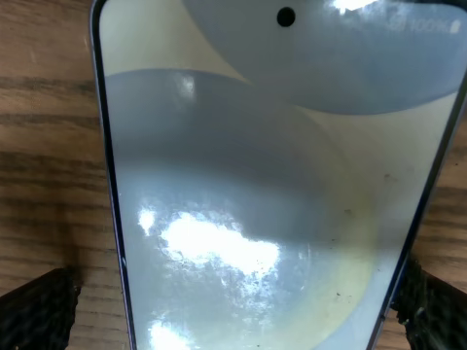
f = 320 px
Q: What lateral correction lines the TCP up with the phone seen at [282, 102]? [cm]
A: 1.3 cm to the right
